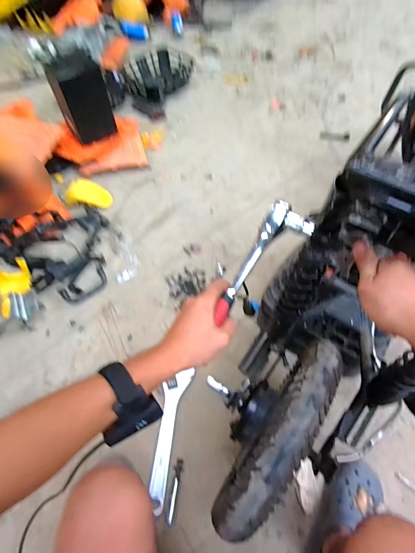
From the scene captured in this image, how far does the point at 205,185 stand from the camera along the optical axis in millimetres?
1228

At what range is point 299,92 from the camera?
5.032 ft

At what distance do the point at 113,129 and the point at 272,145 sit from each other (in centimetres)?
64.8

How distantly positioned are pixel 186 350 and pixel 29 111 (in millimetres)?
1451

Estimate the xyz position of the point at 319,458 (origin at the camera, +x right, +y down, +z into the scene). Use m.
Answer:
(0.205, 0.333, 0.582)

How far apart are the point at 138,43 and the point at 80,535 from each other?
2176 mm

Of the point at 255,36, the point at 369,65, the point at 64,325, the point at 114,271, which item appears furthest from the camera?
the point at 255,36

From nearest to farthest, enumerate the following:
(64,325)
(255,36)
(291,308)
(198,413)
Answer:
(291,308), (198,413), (64,325), (255,36)

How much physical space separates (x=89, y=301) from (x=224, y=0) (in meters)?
2.15

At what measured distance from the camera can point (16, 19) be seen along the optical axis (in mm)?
1847

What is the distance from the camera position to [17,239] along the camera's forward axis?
1.03 metres

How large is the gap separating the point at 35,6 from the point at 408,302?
2.40m

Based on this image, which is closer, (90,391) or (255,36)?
(90,391)

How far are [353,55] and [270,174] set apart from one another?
1.04m

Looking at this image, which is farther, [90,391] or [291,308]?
[291,308]

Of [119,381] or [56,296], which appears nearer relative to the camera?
[119,381]

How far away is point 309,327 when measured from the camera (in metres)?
0.76

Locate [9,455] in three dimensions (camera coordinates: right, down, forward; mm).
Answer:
(-157, 142, 252)

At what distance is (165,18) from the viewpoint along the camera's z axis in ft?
6.19

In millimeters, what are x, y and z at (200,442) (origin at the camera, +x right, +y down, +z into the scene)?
(-16, 397, 761)

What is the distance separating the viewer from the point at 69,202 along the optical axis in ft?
3.76

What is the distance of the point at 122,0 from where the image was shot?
1804 mm

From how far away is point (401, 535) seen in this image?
321mm
